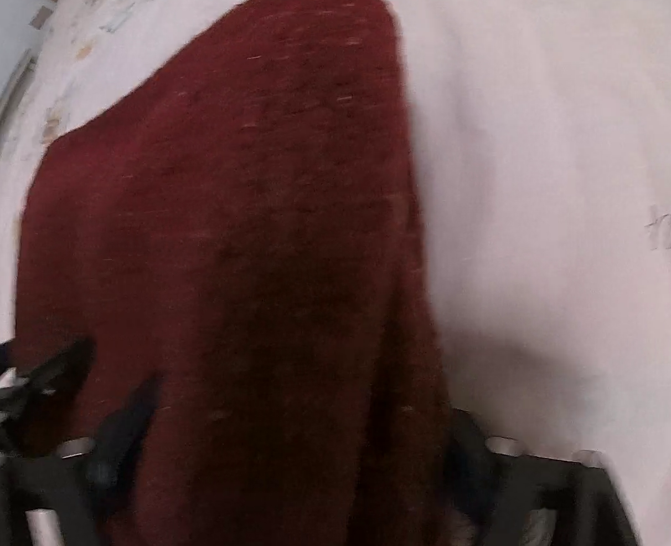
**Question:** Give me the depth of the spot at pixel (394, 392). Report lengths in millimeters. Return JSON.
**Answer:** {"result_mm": 91}

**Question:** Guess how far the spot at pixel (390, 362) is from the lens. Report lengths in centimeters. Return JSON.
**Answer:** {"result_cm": 9.4}

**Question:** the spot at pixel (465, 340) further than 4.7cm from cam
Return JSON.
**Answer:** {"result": true}

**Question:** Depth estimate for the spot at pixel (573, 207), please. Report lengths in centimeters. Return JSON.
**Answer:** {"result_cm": 9.8}

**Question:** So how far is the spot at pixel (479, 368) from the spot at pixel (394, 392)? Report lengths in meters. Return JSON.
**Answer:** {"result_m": 0.032}

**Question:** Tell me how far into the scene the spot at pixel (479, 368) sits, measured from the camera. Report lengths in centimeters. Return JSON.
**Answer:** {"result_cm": 10.1}

